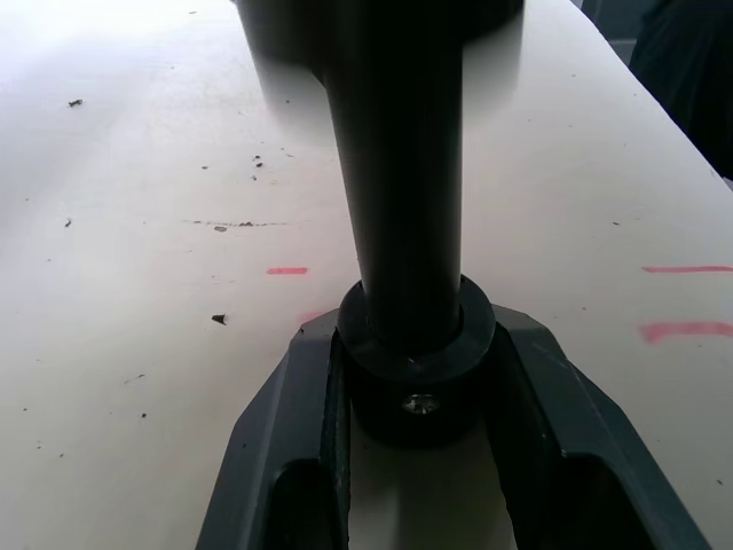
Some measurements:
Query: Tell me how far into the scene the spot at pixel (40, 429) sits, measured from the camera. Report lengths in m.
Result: 0.10 meters
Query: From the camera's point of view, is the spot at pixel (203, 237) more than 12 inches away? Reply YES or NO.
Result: NO
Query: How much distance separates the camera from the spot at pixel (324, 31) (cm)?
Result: 5 centimeters
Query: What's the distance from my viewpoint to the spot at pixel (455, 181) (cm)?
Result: 6 centimeters
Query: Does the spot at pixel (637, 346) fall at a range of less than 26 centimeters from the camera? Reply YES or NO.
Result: YES
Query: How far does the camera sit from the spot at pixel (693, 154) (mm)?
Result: 164 millimeters
